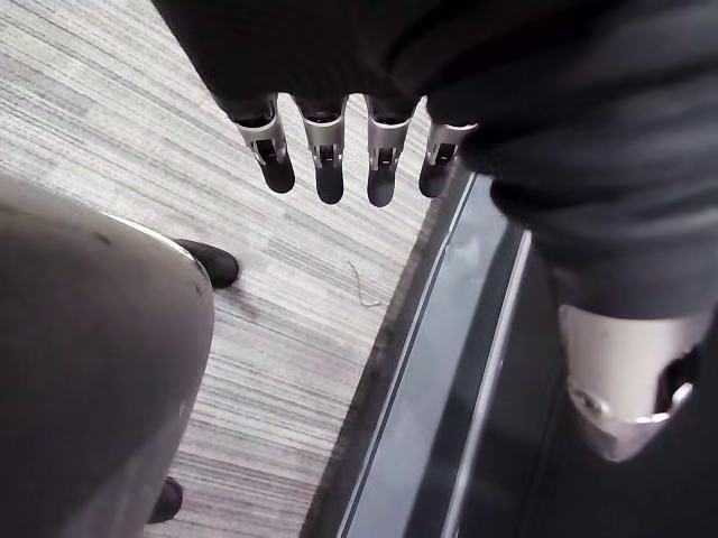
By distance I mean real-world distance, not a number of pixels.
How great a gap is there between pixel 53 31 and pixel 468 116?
2.482ft

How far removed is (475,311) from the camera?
2.073ft

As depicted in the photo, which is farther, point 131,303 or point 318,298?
point 318,298

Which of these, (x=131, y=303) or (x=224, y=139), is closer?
(x=131, y=303)

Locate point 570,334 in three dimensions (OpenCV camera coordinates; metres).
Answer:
(0.054, 0.015, 0.093)

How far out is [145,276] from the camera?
151 mm

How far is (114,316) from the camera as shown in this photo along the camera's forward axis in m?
0.13

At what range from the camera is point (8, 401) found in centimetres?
9.0

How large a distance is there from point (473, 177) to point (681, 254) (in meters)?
0.63

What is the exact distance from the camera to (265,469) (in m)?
0.60

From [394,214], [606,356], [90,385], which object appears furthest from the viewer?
[394,214]

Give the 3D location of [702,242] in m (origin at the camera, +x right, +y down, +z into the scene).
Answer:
(0.062, -0.007, 0.064)

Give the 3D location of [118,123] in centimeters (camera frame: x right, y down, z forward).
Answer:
(-39.9, -24.5, 54.4)

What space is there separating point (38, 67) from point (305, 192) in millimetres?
431

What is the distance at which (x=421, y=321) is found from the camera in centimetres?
58.3

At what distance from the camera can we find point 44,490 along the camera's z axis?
0.10 m

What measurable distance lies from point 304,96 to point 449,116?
0.04 m

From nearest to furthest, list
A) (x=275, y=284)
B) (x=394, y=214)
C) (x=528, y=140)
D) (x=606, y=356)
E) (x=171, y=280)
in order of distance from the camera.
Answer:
1. (x=528, y=140)
2. (x=606, y=356)
3. (x=171, y=280)
4. (x=275, y=284)
5. (x=394, y=214)

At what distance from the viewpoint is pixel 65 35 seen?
1.705 feet

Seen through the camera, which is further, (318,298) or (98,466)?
(318,298)

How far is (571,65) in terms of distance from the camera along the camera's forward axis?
0.162 feet

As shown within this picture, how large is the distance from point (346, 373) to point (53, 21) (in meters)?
0.74

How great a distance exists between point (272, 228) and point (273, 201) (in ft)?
0.17
